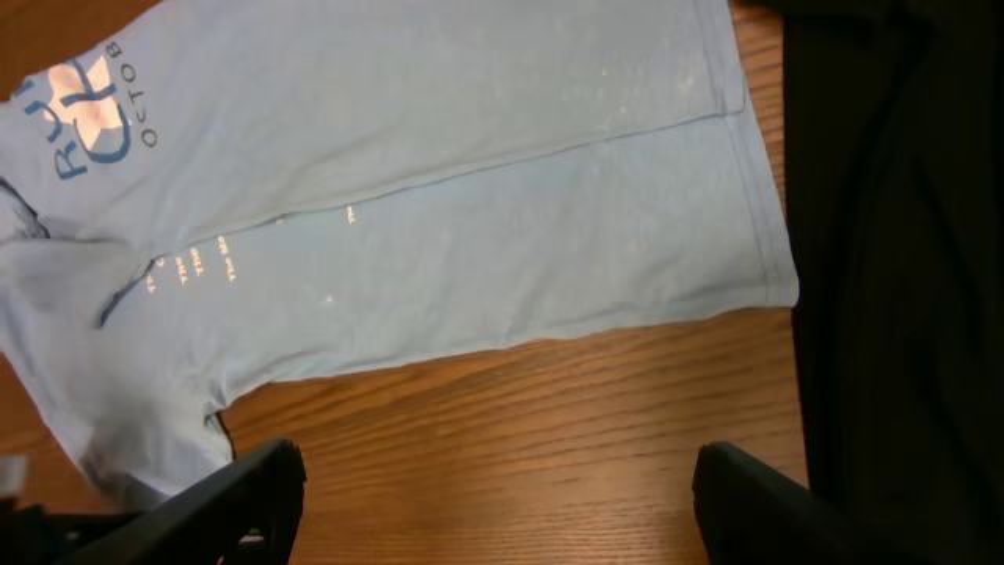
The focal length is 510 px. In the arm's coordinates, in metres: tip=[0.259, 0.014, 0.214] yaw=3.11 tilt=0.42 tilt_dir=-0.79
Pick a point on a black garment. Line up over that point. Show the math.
Black garment: pixel (894, 69)
Going straight down, the gripper lands at: (613, 287)
Gap right in the picture ≈ 0.127 m
Gap up in the picture ≈ 0.113 m
Picture right, in the arm's axes = (cos(yaw), sin(yaw)) = (cos(3.11), sin(3.11)) = (-1.000, 0.032)
Picture up, in the arm's axes = (-sin(yaw), cos(yaw)) = (-0.032, -1.000)
Move = gap right × picture right + gap up × picture up = 0.127 × (-1.000, 0.032) + 0.113 × (-0.032, -1.000) = (-0.131, -0.109) m
Goal = tip + move = (0.259, 0.014) + (-0.131, -0.109) = (0.128, -0.095) m
Distance to move = √((-0.131)² + (-0.109)²) = 0.170 m
Already lined up (within 0.02 m)? 0.170 ≥ 0.02, so no
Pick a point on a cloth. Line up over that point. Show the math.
Cloth: pixel (615, 234)
Going straight down, the gripper lands at: (613, 287)
Gap right in the picture ≈ 0.000 m
Gap up in the picture ≈ 0.032 m
Picture right, in the arm's axes = (cos(yaw), sin(yaw)) = (cos(3.11), sin(3.11)) = (-1.000, 0.032)
Picture up, in the arm's axes = (-sin(yaw), cos(yaw)) = (-0.032, -1.000)
Move = gap right × picture right + gap up × picture up = 0.000 × (-1.000, 0.032) + 0.032 × (-0.032, -1.000) = (-0.001, -0.032) m
Goal = tip + move = (0.259, 0.014) + (-0.001, -0.032) = (0.258, -0.018) m
Distance to move = √((-0.001)² + (-0.032)²) = 0.032 m
Already lined up (within 0.02 m)? 0.032 ≥ 0.02, so no
